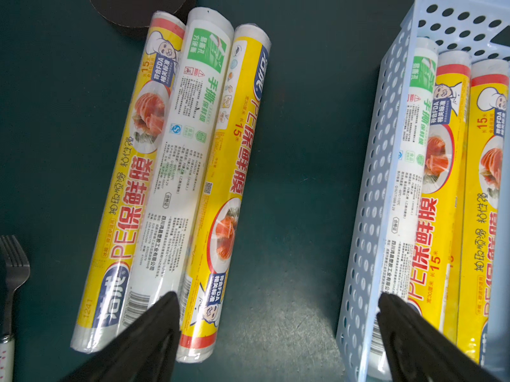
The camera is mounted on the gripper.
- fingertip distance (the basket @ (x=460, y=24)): 26.1 centimeters
